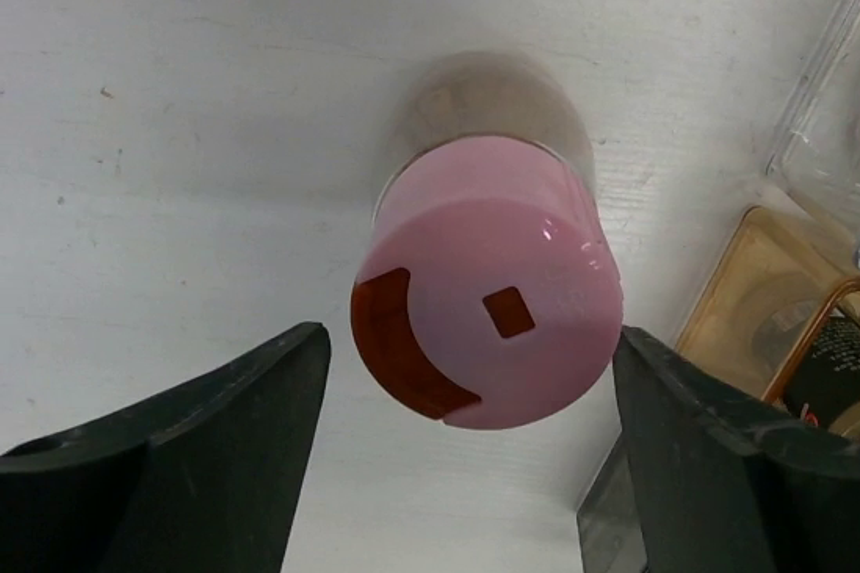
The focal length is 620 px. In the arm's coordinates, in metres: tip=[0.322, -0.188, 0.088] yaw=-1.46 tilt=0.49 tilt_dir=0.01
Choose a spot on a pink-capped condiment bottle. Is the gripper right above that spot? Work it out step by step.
Pink-capped condiment bottle: at (486, 302)
Where the gripper would land: (467, 338)
Error right in the picture: about 0.004 m
Error up in the picture: about 0.027 m
Picture right, in the arm's axes = (cos(yaw), sin(yaw)) = (cos(-1.46), sin(-1.46)) = (0.111, -0.994)
Picture up, in the arm's axes = (-sin(yaw), cos(yaw)) = (0.994, 0.111)
Move = error right * picture right + error up * picture up = 0.004 * (0.111, -0.994) + 0.027 * (0.994, 0.111) = (0.027, -0.001) m
Target = tip + move = (0.322, -0.188) + (0.027, -0.001) = (0.349, -0.189) m
Length of the move = sqrt(0.027^2 + (-0.001)^2) = 0.027 m
Lined up (within 0.02 m)? 0.027 >= 0.02, so no
